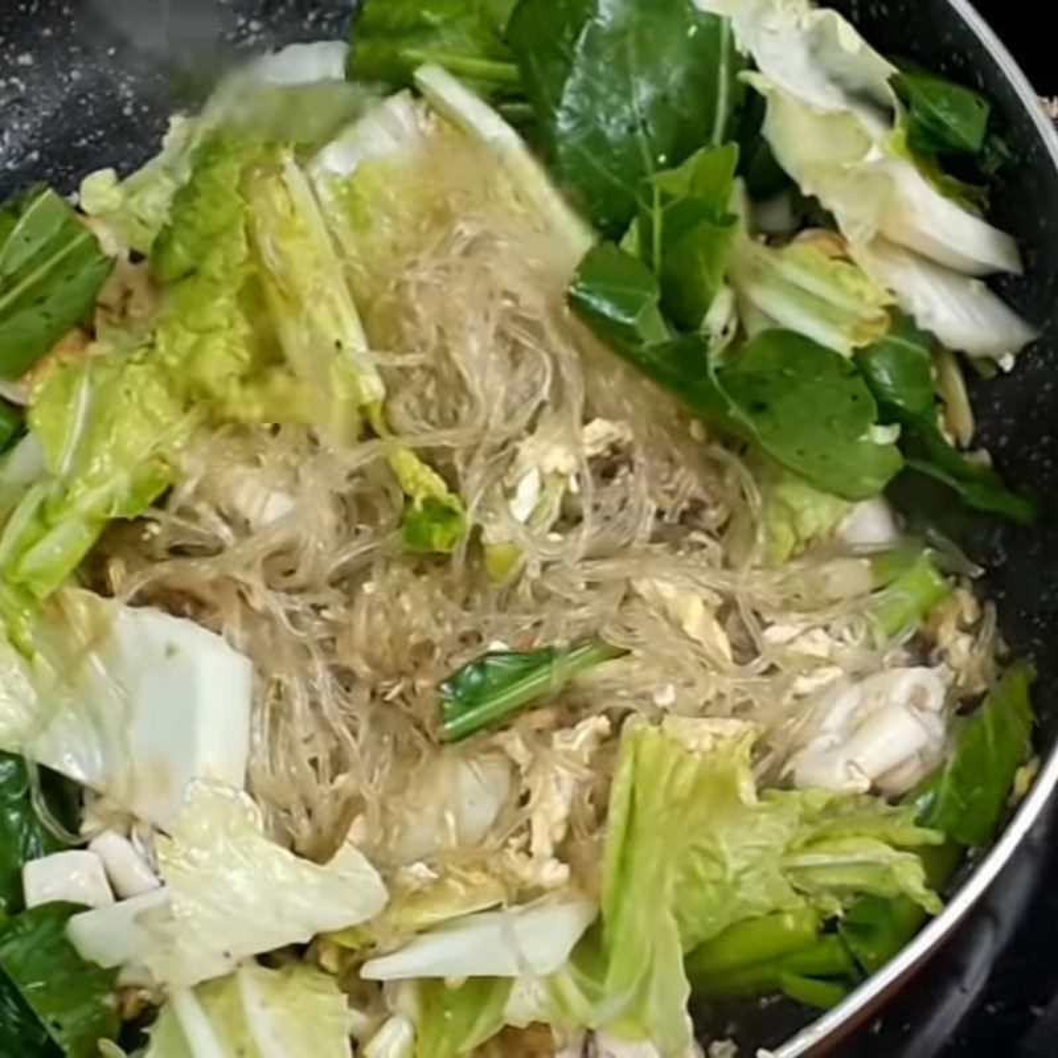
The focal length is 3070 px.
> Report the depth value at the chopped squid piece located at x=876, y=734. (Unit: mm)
about 675 millimetres
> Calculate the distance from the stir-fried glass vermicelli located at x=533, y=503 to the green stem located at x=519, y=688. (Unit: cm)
about 4.5 centimetres
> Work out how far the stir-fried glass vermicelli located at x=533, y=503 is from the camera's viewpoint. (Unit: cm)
about 69.5 centimetres
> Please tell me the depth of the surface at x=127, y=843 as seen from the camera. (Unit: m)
about 0.689 metres
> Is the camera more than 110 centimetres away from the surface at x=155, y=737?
no
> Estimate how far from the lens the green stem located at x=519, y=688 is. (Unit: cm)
about 67.6 centimetres
